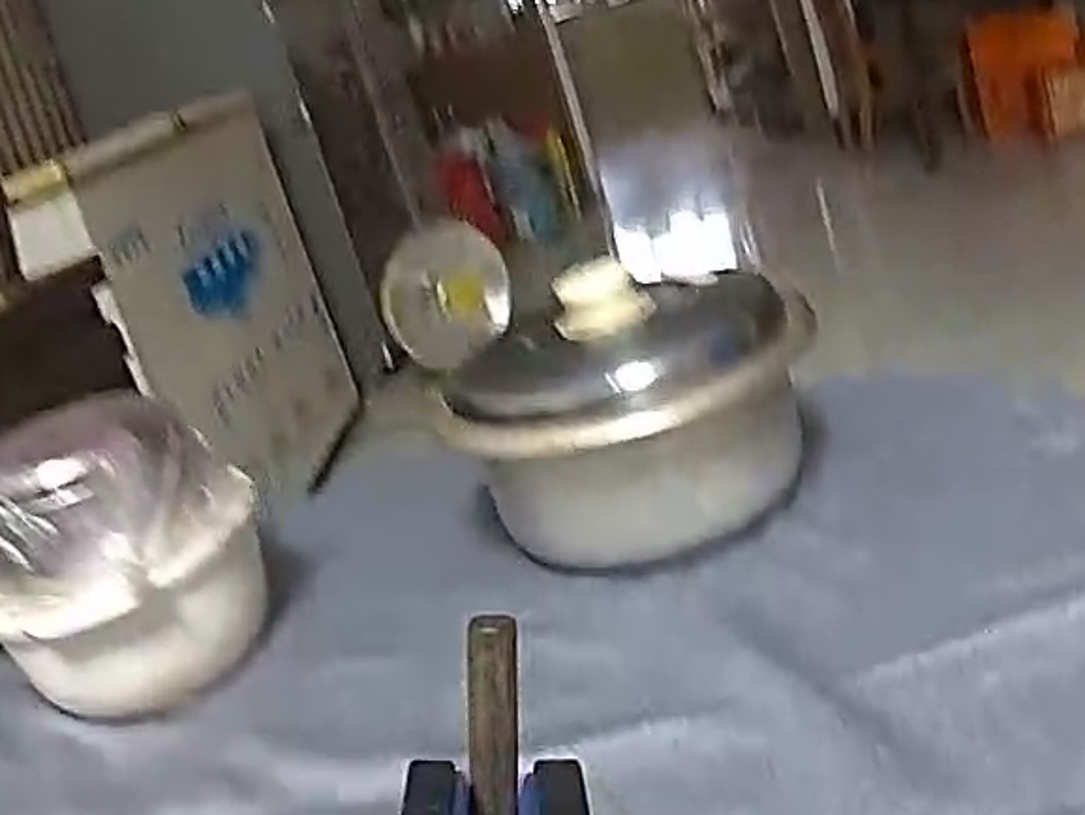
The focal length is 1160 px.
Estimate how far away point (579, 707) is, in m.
0.51
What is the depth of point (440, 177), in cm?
431.7
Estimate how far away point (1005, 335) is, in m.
2.23
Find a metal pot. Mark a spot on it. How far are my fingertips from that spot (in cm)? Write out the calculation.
Where the fingertips would meet: pixel (487, 810), depth ≈ 12.9 cm
Metal pot: pixel (629, 425), depth ≈ 55.5 cm
Forward = object depth - fingertip depth = 55.5 - 12.9 = 42.6 cm
Right of the fingertips ≈ 7.2 cm
Down from the fingertips ≈ -6.9 cm
Straight-line distance = √(forward² + right² + down²) = √(42.6² + 7.2² + (-6.9)²) = 43.8 cm
